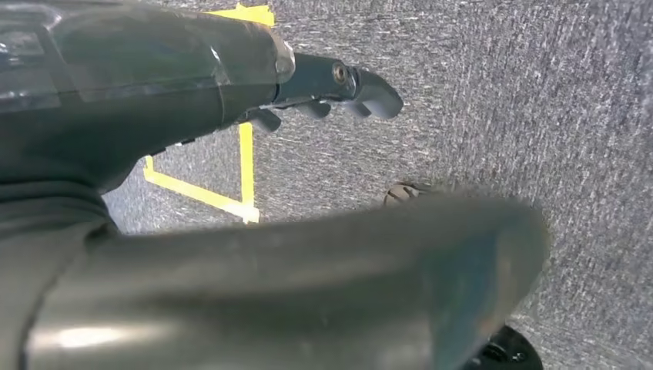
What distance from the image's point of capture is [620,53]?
0.613 feet

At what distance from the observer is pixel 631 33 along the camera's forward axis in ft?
0.596
